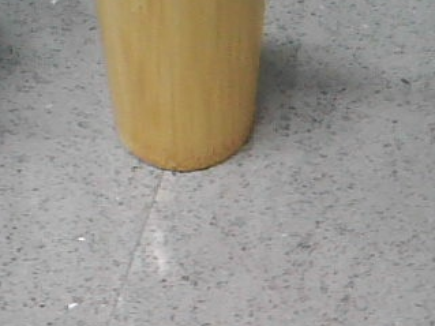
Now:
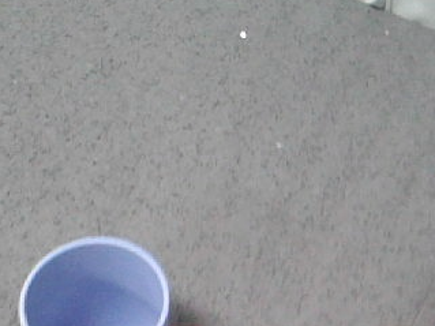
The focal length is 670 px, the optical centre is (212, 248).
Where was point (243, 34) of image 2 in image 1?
out of view
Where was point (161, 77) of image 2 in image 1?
out of view
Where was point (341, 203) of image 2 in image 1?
out of view
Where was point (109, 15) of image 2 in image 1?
out of view
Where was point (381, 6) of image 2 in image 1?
out of view
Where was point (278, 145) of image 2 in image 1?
out of view
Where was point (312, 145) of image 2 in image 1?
out of view
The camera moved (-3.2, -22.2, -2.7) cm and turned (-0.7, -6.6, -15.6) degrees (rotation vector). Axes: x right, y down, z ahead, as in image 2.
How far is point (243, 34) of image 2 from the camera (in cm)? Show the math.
Same point in image 1: out of view, so can't triangulate
Depth ~ 61.8 cm
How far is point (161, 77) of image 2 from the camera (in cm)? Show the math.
Same point in image 1: out of view, so can't triangulate
Depth ~ 58.8 cm
